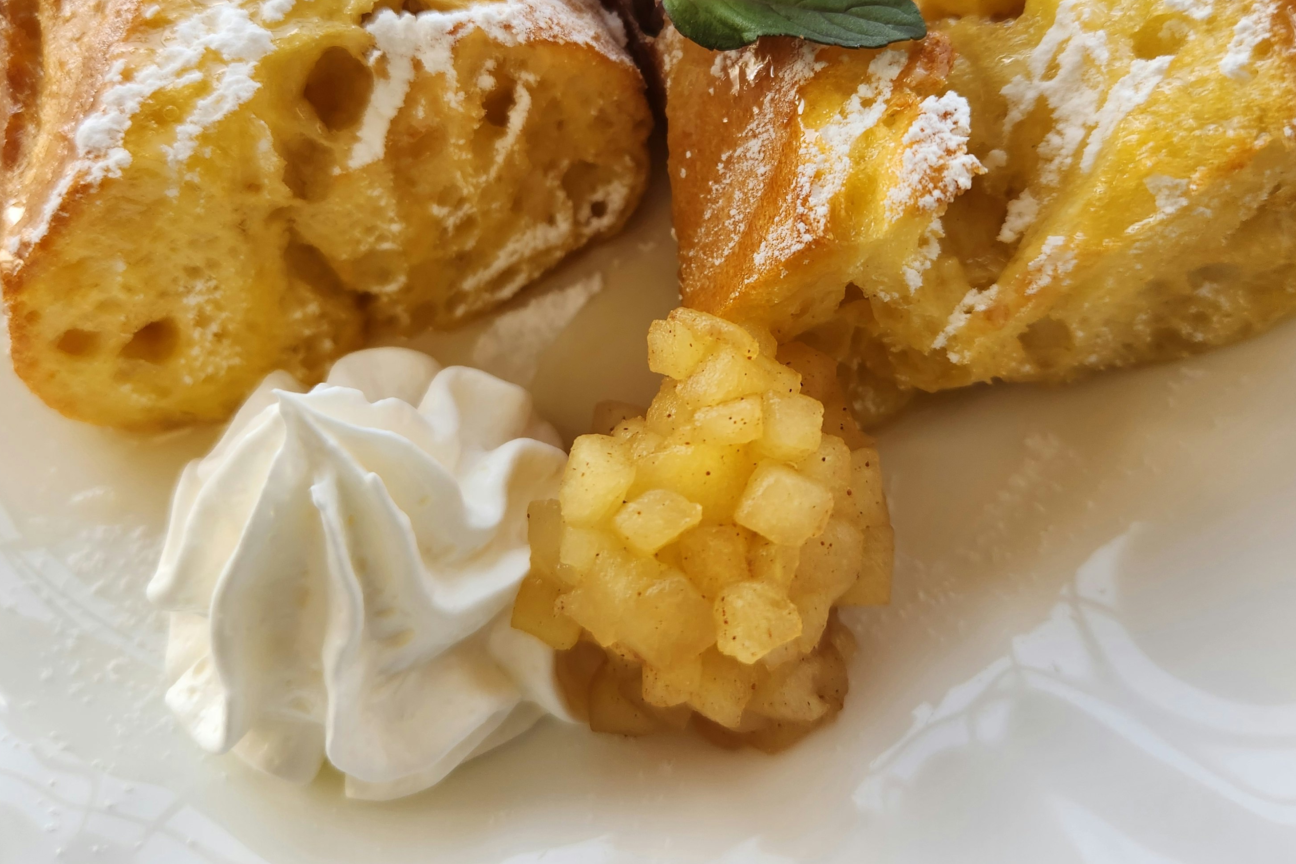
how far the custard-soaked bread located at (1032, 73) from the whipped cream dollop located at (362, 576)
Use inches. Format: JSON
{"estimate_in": 3.4}
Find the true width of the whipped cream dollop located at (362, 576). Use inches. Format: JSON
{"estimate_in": 1.8}
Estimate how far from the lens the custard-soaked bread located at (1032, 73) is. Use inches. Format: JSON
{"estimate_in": 5.9}
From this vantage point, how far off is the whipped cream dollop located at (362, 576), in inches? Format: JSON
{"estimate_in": 5.7}
